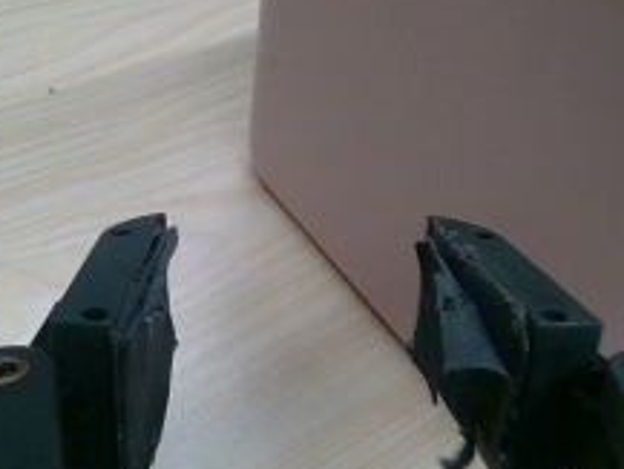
> Please report the distance between the lens and point (228, 220). [cm]
21.5 cm
> If you measured from the camera, would point (444, 246) or point (452, 130) be closer?
Point (444, 246)
> Assess if point (107, 401) is at a larger distance from the camera than point (297, 174).
Nope
> Find the depth of point (507, 142). [cm]
13.7 cm
> I'd like the distance from the camera to point (383, 87). [cm]
16.6 cm
